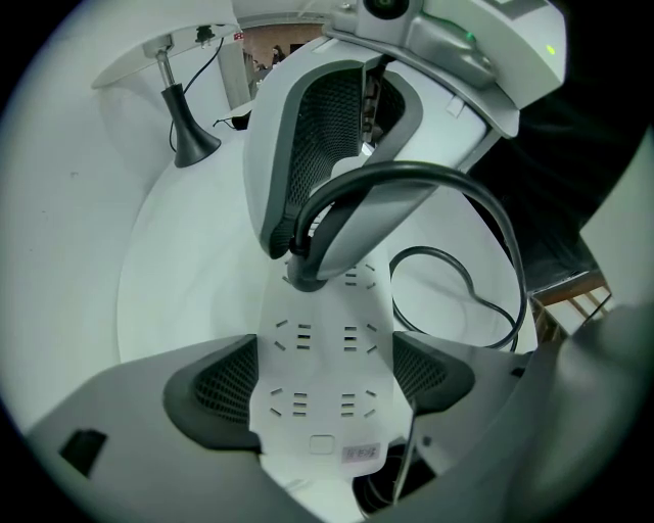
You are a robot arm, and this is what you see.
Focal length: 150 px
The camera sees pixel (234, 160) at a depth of 7.6 inches.
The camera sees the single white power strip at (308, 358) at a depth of 3.1 inches.
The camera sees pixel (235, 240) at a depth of 5.5 inches.
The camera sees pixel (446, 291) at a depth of 5.4 inches.
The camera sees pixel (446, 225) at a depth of 6.9 inches.
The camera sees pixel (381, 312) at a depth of 3.6 inches.
